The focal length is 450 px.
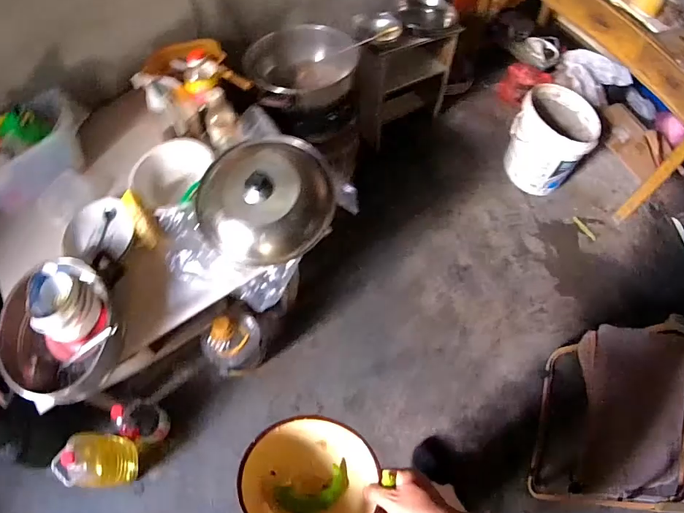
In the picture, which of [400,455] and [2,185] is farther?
[400,455]

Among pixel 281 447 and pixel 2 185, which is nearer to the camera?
pixel 281 447

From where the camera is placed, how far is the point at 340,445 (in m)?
0.584

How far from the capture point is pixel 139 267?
0.978 m

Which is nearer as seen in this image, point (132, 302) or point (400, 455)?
point (132, 302)

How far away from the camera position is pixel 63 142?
3.251ft

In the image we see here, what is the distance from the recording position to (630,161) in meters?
1.606

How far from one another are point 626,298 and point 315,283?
131.1cm

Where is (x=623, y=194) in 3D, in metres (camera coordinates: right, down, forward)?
(1.321, -0.320, 1.798)

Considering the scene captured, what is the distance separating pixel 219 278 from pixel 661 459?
53.29 inches

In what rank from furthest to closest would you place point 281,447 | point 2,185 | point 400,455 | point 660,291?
point 660,291 → point 400,455 → point 2,185 → point 281,447

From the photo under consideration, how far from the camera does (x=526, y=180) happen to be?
5.565 ft

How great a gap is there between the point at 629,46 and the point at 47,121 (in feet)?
6.155

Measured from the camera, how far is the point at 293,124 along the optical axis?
1.402 metres

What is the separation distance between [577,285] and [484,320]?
0.453 m

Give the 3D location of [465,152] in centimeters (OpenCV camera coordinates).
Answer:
(52.0, -44.0, 180.7)

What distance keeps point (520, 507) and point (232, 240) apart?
1.193m

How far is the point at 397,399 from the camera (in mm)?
1380

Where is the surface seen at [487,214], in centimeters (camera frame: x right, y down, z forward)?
(58.2, -17.5, 172.5)

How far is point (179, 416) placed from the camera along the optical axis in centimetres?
127.8

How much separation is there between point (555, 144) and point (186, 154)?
1.294m

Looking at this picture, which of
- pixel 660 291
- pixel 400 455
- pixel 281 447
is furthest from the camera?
pixel 660 291

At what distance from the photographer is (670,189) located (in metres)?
1.824
